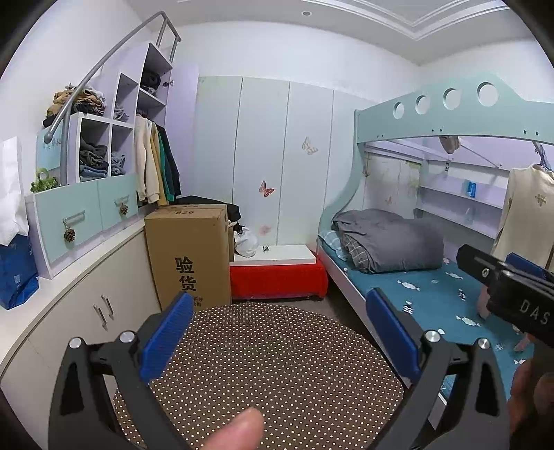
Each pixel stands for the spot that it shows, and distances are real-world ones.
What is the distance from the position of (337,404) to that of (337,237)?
1526 mm

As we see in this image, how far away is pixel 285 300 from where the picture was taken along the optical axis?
1721 mm

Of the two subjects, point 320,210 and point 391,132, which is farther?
point 320,210

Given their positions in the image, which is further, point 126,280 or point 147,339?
point 126,280

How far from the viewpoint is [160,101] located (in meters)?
1.21

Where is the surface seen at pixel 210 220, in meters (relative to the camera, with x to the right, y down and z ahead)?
(-0.340, -0.053, 1.030)

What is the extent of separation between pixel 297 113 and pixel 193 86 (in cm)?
89.4

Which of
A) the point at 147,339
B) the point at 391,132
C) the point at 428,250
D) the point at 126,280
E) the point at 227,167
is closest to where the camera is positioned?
the point at 147,339

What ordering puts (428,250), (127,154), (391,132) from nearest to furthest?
(127,154)
(391,132)
(428,250)

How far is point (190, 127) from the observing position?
1428mm

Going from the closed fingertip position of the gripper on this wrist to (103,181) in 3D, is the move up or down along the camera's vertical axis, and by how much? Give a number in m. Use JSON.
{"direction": "up", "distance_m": 0.263}

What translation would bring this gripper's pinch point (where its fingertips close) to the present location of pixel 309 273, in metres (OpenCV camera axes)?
(0.239, 0.297, 1.489)

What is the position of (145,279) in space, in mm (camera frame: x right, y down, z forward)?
(-744, 271, 1006)

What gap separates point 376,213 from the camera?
1.79 metres

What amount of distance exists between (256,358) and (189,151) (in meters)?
1.55

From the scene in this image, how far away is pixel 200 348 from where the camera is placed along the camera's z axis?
0.40m

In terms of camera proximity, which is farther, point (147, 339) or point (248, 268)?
point (248, 268)

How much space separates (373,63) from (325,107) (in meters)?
0.83

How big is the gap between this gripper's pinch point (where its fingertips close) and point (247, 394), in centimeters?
32.0

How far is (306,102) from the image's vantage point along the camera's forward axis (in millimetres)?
1560

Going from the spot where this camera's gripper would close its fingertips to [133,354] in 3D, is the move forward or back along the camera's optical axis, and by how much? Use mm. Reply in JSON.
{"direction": "back", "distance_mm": 73}

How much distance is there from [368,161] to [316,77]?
908mm

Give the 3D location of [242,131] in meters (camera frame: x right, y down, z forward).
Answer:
(-0.287, -0.807, 1.567)

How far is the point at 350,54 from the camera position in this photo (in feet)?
4.75

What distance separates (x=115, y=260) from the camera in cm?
71.4

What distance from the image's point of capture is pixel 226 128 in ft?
5.05

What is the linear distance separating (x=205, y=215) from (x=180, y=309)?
1025 mm
